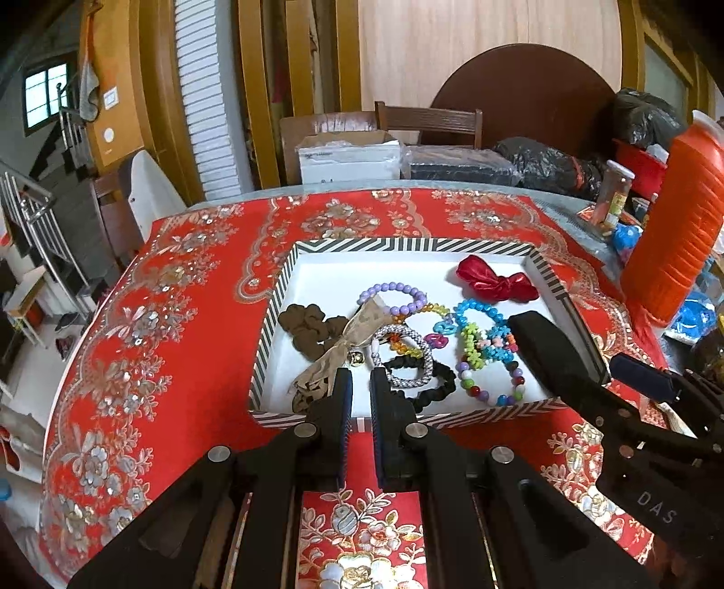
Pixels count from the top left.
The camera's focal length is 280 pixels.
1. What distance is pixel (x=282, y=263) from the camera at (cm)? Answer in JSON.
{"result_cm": 37.4}
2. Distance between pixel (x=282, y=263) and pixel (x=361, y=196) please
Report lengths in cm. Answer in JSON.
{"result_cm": 23.6}
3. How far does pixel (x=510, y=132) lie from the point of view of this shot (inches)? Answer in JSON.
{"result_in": 35.5}
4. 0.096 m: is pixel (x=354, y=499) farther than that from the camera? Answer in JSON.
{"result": true}
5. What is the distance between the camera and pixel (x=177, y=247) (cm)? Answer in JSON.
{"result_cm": 43.3}
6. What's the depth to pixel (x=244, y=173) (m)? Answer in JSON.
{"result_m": 1.037}
